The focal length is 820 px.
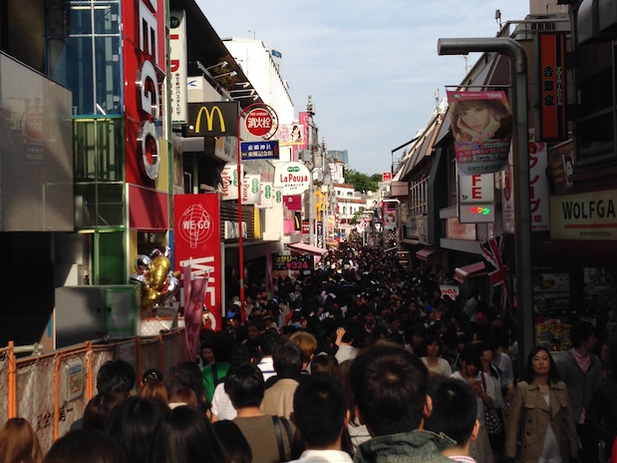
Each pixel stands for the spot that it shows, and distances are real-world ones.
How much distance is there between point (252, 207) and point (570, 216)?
18399 millimetres

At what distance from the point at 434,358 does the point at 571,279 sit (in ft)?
28.2

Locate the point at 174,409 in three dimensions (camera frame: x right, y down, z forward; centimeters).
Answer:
(-67, 90, 416)

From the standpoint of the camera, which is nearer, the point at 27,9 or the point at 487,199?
the point at 27,9

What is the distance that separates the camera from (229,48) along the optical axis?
52.1 m

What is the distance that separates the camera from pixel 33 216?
460 inches

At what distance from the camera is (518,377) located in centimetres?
1045

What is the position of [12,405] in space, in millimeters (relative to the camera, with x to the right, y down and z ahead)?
(-2407, 1415, 6731)

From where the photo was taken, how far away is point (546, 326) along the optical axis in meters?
13.3

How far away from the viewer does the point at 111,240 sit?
14.4 m

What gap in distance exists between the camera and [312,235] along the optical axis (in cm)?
6513

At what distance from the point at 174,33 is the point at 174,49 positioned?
29.8 inches

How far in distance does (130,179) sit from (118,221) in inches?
32.6

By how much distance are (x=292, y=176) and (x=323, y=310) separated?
58.8ft

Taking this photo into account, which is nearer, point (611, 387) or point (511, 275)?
point (611, 387)

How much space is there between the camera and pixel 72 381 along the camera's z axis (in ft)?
26.9

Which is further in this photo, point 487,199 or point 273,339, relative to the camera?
point 487,199

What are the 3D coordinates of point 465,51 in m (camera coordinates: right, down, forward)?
(1.80, -2.06, 9.40)

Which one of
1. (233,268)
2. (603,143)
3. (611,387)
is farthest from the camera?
(233,268)

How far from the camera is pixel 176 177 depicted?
822 inches

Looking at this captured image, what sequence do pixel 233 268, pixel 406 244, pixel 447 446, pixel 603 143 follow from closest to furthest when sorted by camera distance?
pixel 447 446
pixel 603 143
pixel 233 268
pixel 406 244

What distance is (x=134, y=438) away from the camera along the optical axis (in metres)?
4.51

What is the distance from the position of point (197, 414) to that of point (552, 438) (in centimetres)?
391
